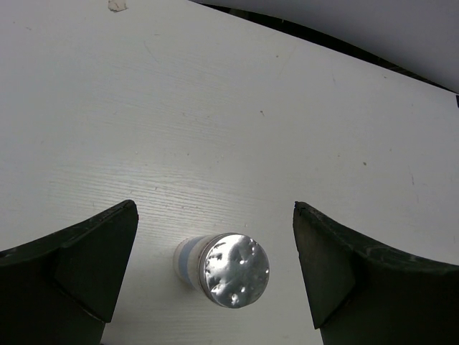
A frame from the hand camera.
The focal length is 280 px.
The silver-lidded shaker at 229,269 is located 89 millimeters from the end effector's fingertips.
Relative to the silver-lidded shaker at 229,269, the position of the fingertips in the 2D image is higher.
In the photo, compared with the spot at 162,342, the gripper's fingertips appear higher.
